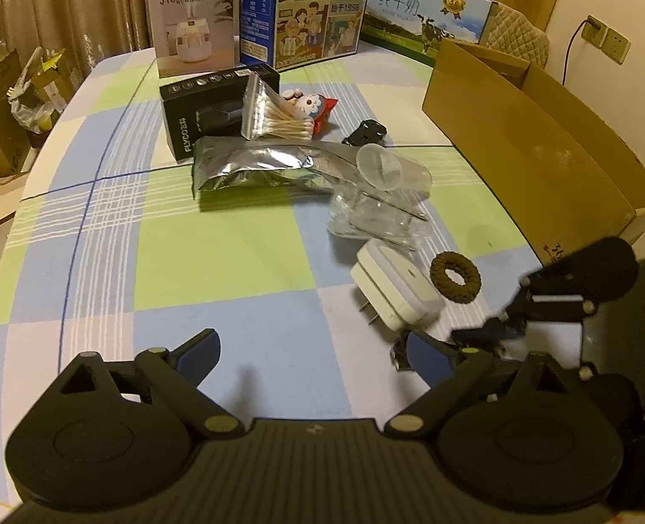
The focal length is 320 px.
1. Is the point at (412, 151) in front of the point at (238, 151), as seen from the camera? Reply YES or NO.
NO
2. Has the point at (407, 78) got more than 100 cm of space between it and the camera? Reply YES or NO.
NO
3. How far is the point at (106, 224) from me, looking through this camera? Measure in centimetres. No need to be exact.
Approximately 26 cm.
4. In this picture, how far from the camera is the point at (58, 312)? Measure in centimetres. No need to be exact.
Somewhere near 20 cm.
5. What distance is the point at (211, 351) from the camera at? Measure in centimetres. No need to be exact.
I'd estimate 13 cm.
